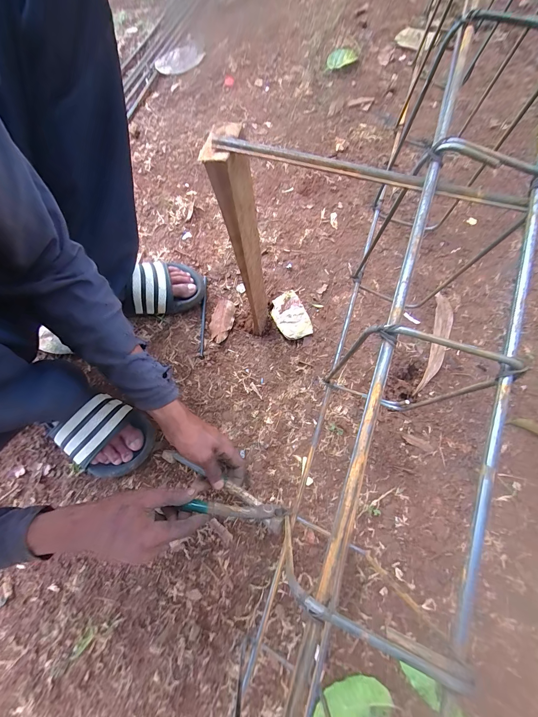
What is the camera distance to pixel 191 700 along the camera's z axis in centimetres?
38.1

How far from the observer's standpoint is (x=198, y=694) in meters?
0.38

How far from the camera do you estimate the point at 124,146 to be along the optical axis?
35.4 centimetres

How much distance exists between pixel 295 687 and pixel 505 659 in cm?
47.6

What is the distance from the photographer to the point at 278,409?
51.2 cm

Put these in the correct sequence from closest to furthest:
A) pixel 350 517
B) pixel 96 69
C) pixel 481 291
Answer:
pixel 350 517, pixel 96 69, pixel 481 291

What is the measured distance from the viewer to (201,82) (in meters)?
0.83

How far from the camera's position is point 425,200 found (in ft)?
0.73

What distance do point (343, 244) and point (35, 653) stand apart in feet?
2.96

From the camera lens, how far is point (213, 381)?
1.729 ft

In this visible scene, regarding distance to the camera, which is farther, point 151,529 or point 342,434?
point 342,434

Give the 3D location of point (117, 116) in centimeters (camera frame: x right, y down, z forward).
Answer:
(-18.3, -29.5, 33.0)

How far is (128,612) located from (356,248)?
2.613 feet

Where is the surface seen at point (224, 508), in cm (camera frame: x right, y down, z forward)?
(-6.0, 20.0, 36.2)

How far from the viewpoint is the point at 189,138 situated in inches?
29.32

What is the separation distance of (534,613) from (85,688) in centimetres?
67.2

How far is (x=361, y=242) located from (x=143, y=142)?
65.5 centimetres

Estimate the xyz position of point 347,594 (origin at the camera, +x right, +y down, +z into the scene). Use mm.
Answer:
(122, 367, 423)

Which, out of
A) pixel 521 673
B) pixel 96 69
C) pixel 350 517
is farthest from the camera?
pixel 521 673

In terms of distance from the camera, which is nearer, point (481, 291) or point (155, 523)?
point (155, 523)

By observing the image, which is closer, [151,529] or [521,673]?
[151,529]

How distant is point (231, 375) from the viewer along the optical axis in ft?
1.74

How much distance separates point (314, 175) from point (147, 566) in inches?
35.44
